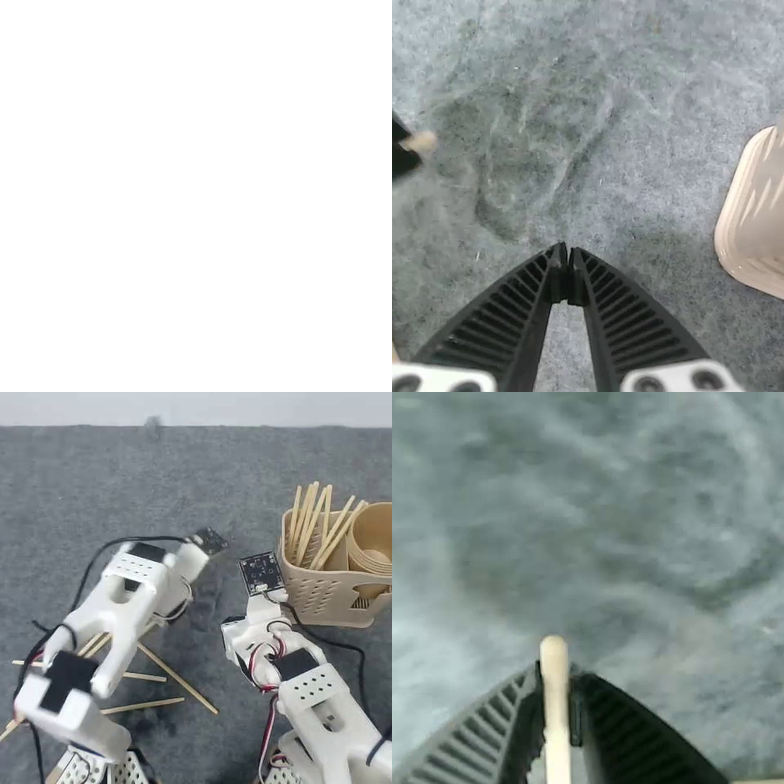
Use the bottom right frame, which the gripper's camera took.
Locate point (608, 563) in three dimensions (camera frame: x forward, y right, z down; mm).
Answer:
(111, 4, -5)

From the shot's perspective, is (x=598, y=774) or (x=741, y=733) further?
(x=741, y=733)

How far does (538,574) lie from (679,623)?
0.033 meters

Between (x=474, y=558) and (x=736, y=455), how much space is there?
2.16 inches

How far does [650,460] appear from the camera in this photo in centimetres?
10.1

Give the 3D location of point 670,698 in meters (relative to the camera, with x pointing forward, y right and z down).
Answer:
(0.130, 0.020, 0.027)

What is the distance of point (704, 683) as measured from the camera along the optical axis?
0.128 metres

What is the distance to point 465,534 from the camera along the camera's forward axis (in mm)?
107

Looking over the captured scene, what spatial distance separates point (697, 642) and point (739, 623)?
0.033 ft

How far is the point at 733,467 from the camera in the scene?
10.2 cm

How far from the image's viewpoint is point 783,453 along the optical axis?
0.102 m

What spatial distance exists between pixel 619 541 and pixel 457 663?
47 mm

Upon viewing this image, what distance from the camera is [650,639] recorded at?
12.1cm

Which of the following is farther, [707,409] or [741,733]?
[741,733]

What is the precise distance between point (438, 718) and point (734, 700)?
0.073 metres

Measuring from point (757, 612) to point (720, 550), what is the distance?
0.018 m

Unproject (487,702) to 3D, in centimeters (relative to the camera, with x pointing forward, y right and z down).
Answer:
(10.7, -2.0, 2.3)

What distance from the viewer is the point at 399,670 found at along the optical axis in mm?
123

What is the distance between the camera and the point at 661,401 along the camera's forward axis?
9.6cm

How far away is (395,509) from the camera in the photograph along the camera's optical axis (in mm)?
104
